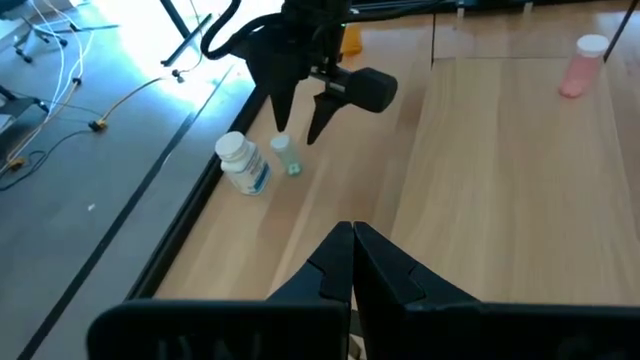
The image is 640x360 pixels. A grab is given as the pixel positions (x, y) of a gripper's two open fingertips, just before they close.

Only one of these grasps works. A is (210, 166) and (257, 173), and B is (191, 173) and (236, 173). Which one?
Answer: A

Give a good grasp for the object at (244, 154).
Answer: [[210, 164], [270, 154]]

